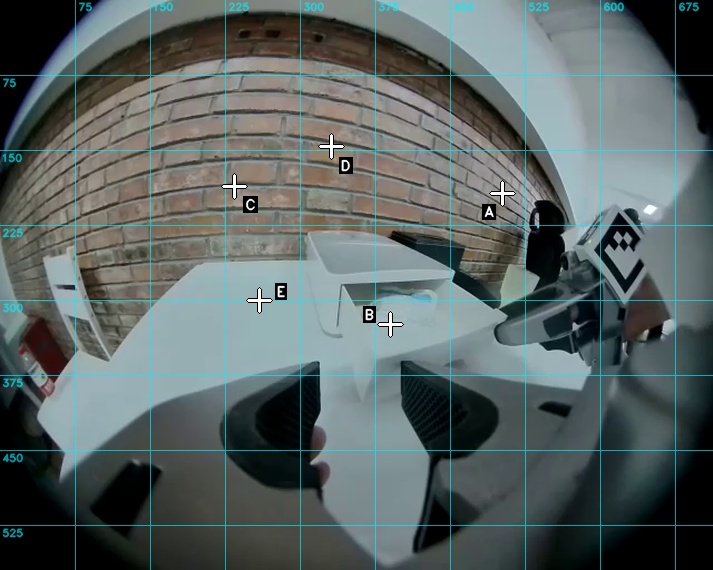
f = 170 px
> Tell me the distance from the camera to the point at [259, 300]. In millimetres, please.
244 mm
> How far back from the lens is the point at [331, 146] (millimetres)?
333 mm
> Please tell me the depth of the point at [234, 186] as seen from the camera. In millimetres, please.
299 mm
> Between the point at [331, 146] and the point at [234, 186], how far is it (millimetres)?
244 mm
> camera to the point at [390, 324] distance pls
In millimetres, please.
150 mm
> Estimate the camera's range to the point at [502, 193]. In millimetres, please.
586 mm
